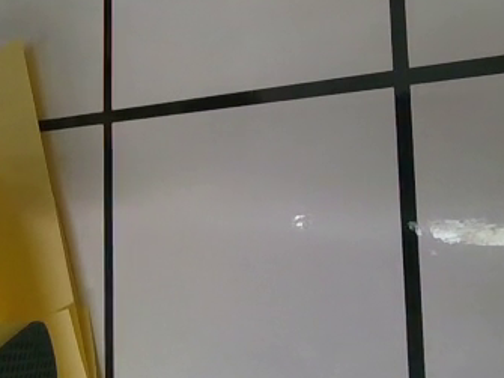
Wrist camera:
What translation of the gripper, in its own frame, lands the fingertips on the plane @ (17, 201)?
4.0in left, 1.7in down, 4.3in forward
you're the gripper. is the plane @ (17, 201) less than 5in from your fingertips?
no
